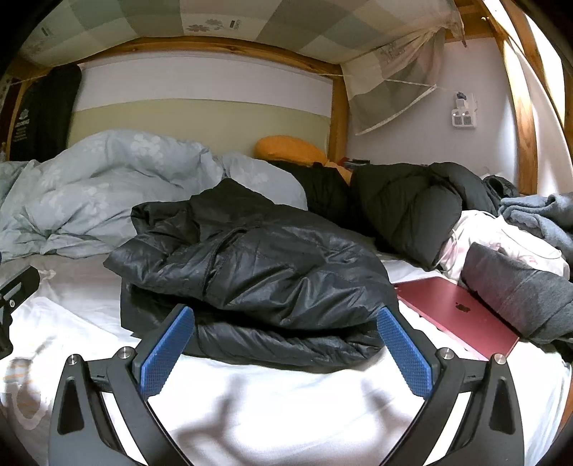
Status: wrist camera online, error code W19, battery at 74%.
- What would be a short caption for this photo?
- Folded black jacket on a bed
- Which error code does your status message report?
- W19
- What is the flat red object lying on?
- The flat red object is lying on the white bed sheet.
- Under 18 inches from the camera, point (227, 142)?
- no
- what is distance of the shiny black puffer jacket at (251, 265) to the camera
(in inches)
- about 6.6 inches
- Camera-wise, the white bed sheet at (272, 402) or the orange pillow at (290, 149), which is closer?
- the white bed sheet
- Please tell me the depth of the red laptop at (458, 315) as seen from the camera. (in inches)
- about 9.3 inches
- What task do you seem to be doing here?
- Folding a black jacket
